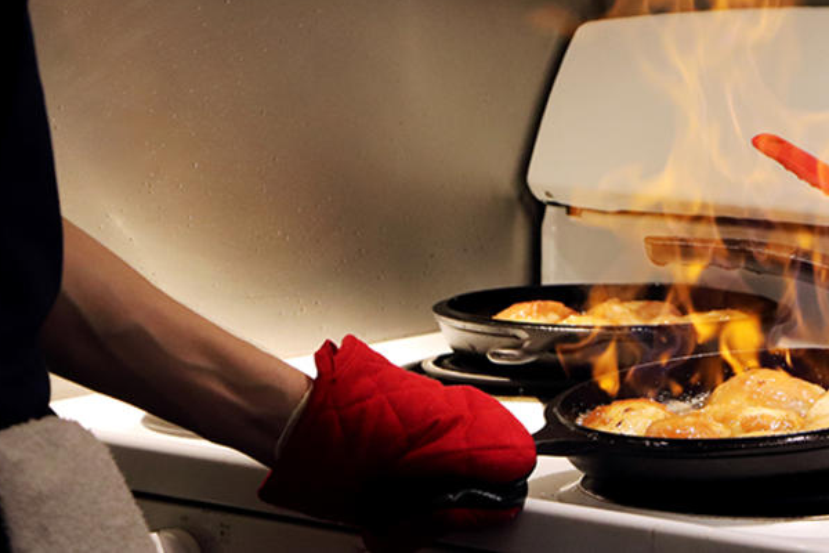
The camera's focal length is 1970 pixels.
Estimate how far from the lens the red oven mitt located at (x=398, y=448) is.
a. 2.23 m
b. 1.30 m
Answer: b. 1.30 m
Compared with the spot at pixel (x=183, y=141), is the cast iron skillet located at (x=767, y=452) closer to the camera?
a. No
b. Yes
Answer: b. Yes
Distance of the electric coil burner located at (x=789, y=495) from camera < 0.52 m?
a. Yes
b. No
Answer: b. No
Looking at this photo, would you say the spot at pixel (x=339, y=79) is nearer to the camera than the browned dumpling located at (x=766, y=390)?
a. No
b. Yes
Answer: a. No
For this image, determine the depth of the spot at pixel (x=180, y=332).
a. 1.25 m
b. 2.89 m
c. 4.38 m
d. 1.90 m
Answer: a. 1.25 m
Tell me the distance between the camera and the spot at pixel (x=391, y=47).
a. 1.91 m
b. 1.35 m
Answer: a. 1.91 m
